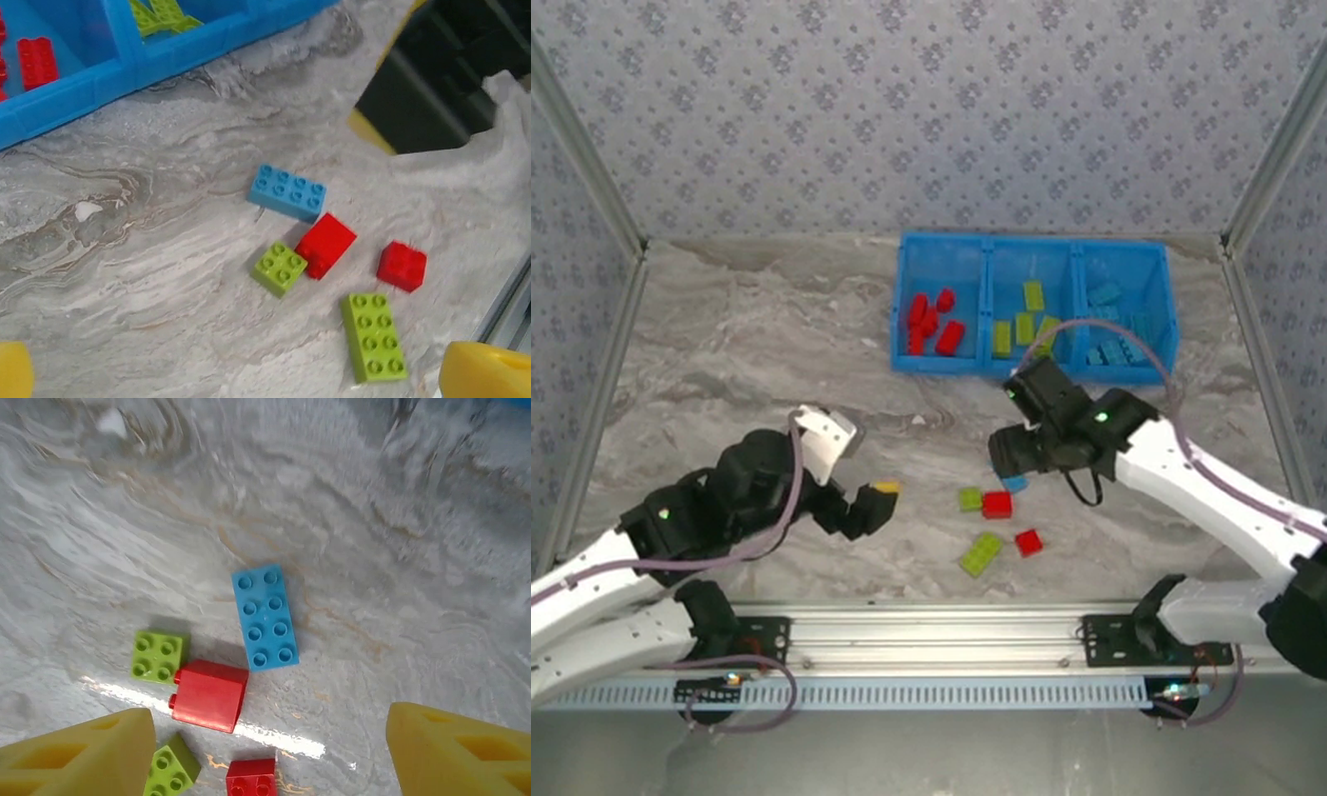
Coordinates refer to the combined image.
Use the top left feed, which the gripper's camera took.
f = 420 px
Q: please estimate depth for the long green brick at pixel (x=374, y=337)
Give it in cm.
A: 30.3 cm
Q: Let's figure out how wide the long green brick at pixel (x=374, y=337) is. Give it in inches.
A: 1.5 in
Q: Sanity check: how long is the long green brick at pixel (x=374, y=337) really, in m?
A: 0.062 m
